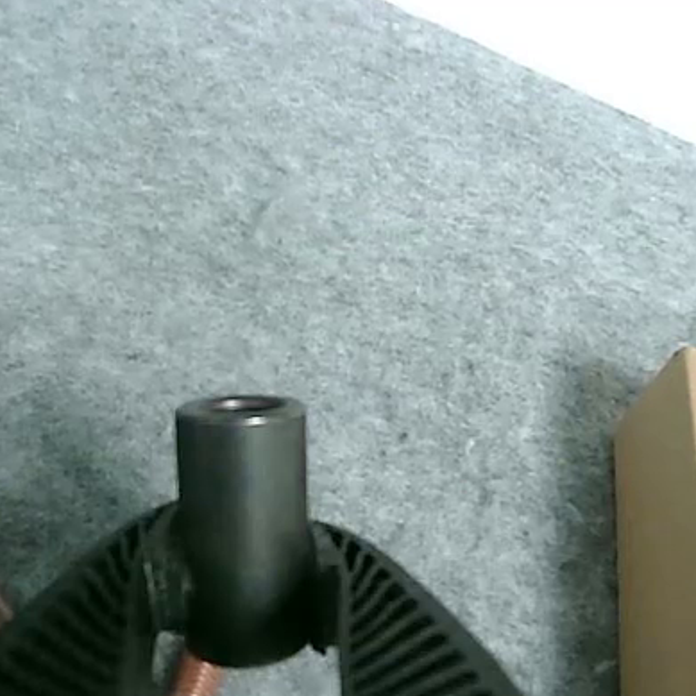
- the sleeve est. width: 2 centimetres
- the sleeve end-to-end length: 4 centimetres
